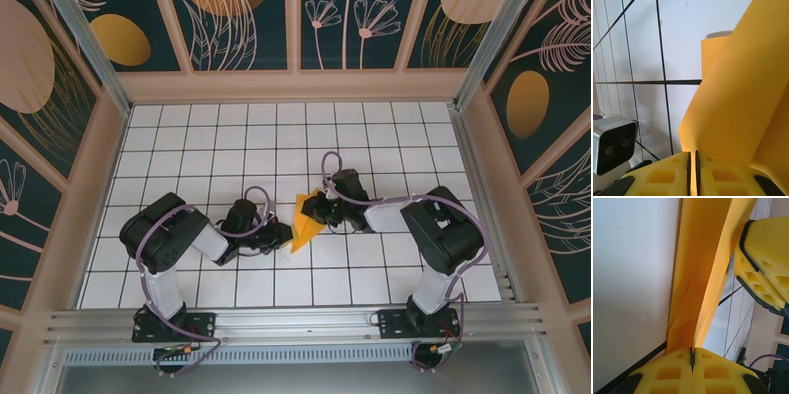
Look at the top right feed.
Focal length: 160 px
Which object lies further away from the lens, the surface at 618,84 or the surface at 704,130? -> The surface at 618,84
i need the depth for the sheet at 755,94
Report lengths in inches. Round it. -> 3 inches
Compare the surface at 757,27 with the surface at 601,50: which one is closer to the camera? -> The surface at 757,27
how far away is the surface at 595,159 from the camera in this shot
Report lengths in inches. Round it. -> 5 inches
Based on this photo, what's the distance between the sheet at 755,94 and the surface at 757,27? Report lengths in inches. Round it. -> 1 inch
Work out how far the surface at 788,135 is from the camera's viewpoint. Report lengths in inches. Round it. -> 3 inches
